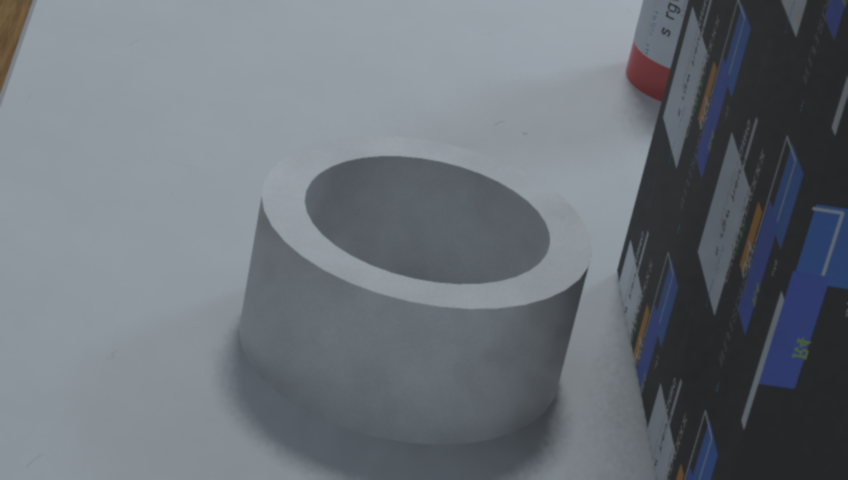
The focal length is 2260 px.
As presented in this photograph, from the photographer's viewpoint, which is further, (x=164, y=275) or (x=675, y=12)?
(x=675, y=12)

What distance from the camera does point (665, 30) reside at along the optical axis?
89.4cm

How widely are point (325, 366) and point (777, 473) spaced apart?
0.142m

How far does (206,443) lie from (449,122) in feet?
0.792

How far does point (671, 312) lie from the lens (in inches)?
27.07

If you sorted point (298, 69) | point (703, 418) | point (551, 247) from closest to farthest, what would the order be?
point (703, 418)
point (551, 247)
point (298, 69)

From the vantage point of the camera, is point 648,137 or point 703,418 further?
point 648,137

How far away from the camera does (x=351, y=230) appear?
727 millimetres

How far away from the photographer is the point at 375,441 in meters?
0.665

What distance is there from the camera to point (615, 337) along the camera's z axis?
74.1 centimetres

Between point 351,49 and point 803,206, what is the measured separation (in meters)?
0.361

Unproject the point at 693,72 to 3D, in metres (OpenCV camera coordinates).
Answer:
(0.084, -0.052, 0.706)

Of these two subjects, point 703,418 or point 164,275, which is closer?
point 703,418

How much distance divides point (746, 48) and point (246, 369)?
0.585ft

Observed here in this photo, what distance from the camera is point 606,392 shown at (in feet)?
2.334

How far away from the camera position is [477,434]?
2.208 feet

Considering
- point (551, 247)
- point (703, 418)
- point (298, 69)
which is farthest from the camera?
point (298, 69)

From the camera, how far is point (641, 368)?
0.718m

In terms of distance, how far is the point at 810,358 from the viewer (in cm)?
57.5

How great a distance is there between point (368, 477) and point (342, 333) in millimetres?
42

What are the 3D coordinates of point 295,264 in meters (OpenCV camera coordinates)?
(-0.037, 0.007, 0.658)

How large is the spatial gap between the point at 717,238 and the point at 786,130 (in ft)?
0.209

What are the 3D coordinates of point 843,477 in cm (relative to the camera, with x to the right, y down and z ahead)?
(11.0, 6.2, 59.5)
